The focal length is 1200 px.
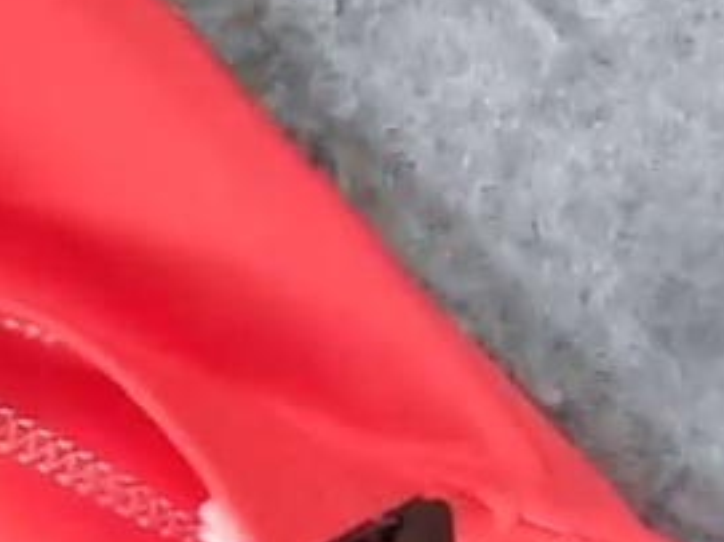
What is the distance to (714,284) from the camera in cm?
16.2

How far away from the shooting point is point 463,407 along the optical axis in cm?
15.9

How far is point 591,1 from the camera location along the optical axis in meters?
0.15

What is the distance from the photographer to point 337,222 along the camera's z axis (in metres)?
0.16

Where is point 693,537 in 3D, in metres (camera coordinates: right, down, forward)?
(0.049, 0.040, 0.173)

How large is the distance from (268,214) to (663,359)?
0.06 meters

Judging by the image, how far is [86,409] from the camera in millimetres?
165

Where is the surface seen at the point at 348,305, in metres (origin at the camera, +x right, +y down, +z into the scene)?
(-0.002, 0.005, 0.158)

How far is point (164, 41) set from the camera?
152 millimetres

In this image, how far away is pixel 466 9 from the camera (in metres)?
0.15

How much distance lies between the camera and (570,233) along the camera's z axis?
0.16 metres

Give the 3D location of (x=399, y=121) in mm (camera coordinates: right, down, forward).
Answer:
(5, -20, 161)

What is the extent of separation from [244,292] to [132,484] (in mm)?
32

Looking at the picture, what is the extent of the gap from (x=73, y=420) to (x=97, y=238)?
0.084 ft

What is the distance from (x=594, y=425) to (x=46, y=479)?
75 millimetres

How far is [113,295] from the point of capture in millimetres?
159

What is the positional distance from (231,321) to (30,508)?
0.122ft

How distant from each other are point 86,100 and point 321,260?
1.32 inches
